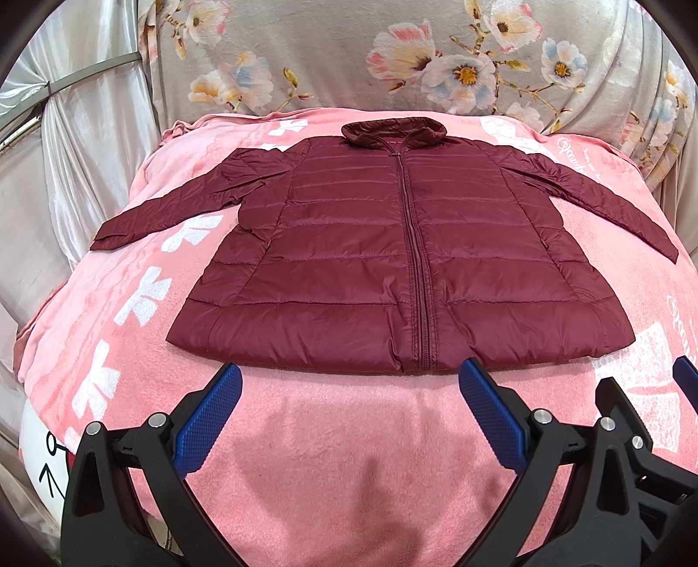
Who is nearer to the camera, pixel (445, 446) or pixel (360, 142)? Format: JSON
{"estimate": "pixel (445, 446)"}
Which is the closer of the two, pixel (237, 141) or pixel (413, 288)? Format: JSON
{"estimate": "pixel (413, 288)"}
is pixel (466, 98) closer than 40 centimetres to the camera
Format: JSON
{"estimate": false}
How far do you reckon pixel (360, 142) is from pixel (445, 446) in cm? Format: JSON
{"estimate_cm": 52}
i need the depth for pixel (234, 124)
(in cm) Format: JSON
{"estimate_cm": 67}
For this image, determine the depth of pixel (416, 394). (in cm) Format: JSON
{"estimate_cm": 19}
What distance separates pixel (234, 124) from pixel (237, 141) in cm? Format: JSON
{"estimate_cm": 16}
